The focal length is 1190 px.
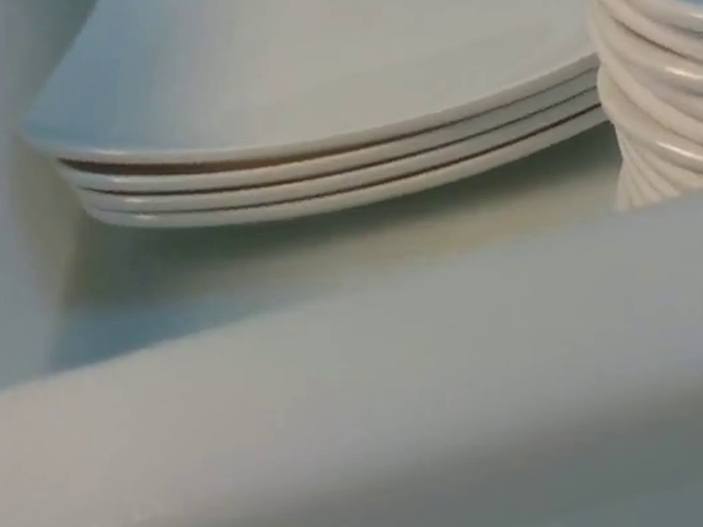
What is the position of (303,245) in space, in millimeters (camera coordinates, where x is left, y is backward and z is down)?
(16, -416, -6)

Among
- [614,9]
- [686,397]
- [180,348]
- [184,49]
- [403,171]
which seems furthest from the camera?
[184,49]

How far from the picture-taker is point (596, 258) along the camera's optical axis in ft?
0.443

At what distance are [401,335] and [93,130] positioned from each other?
0.310 m

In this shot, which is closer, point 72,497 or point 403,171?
point 72,497

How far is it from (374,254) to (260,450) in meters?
0.273

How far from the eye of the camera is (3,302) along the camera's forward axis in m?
0.381

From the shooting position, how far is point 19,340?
1.249ft

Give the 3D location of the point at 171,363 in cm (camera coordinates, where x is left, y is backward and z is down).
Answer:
(2.1, -14.5, 1.2)

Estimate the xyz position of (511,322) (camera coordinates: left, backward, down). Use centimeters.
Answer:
(-1.8, -13.2, 0.7)

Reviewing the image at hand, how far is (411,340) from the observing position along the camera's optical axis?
135 mm

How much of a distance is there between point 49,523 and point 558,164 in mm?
297

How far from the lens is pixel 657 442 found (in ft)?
0.410

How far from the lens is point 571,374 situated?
0.408 ft

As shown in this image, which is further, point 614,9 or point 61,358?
point 61,358

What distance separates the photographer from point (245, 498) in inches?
5.05

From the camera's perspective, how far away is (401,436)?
4.97 inches

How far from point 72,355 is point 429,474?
0.294 metres

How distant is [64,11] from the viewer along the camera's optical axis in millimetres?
529

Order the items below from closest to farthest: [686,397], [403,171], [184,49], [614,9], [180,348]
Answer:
[686,397], [180,348], [614,9], [403,171], [184,49]

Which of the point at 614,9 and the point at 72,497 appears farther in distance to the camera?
the point at 614,9

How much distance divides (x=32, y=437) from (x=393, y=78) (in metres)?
0.308

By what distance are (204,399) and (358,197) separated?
24.0 cm
